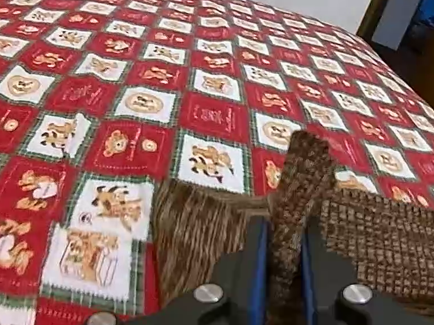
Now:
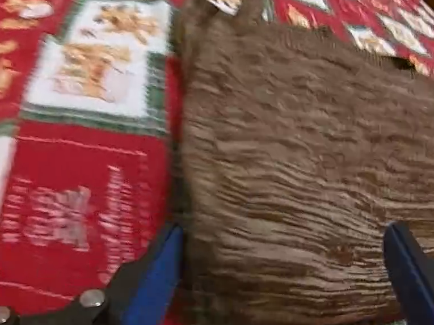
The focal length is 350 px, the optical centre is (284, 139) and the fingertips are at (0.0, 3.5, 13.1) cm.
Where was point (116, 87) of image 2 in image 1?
[106, 272]
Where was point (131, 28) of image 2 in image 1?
[119, 213]
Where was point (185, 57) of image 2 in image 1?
[159, 245]
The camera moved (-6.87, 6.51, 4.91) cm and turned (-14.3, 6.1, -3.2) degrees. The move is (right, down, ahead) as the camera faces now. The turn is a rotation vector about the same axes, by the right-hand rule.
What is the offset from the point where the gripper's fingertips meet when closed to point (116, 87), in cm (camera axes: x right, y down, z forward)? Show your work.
Match in image 1: (106, 272)
Lens distortion: too large to triangulate
Depth by eye ≈ 18.0 cm
Right of the camera ≈ -9.5 cm
Down from the camera ≈ -2.9 cm
Offset = (right, down, depth) - fingertips = (-9.5, -2.9, 18.0) - (0.0, 3.5, 13.1) = (-9.5, -6.4, 4.9) cm
Would the fingertips close on that exact spot? no
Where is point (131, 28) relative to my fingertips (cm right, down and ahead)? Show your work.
Match in image 1: (119, 213)
Lens distortion: too large to triangulate
Depth by eye ≈ 22.2 cm
Right of the camera ≈ -10.8 cm
Down from the camera ≈ -7.9 cm
Offset = (right, down, depth) - fingertips = (-10.8, -7.9, 22.2) - (0.0, 3.5, 13.1) = (-10.8, -11.4, 9.1) cm
Would the fingertips close on that exact spot? no
